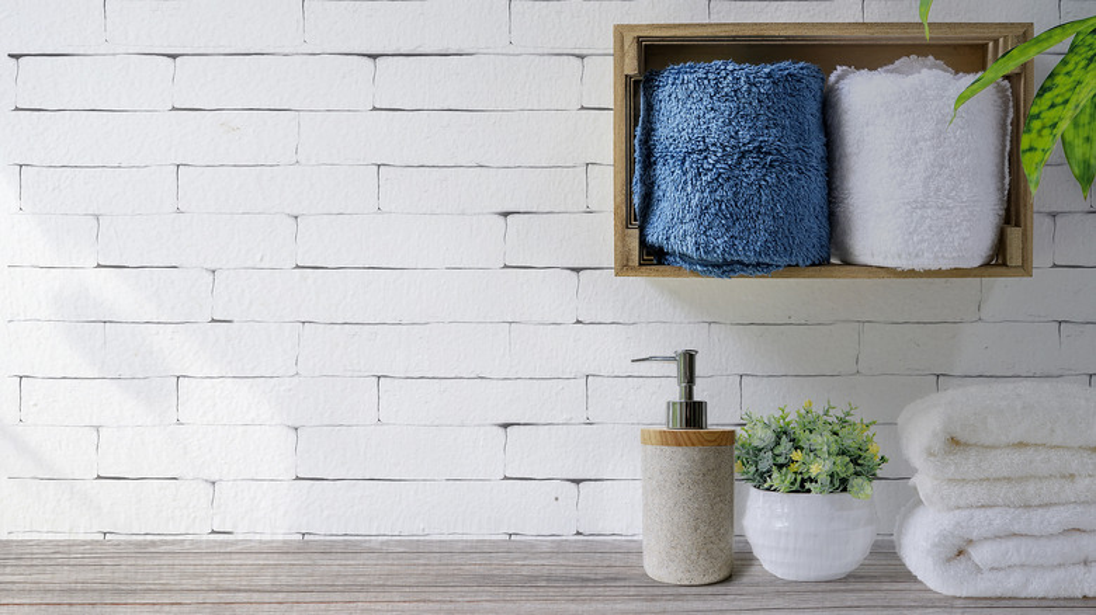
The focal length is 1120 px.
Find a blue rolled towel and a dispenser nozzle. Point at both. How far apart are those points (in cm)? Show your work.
Blue rolled towel: pixel (731, 167), depth ≈ 86.9 cm
Dispenser nozzle: pixel (685, 393), depth ≈ 90.7 cm
Difference in the image plane ≈ 18.2 cm
Depth difference = 90.7 − 86.9 = 3.8 cm
Total distance = √(difference in the image plane² + depth difference²) = √(18.2² + 3.8²) = 18.6 cm
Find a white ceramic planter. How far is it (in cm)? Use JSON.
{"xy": [808, 532], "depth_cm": 86.4}
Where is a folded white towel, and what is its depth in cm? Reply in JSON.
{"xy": [915, 166], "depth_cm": 87.2}
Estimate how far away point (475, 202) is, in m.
1.009
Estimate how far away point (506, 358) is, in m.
1.011
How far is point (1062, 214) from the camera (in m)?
0.993
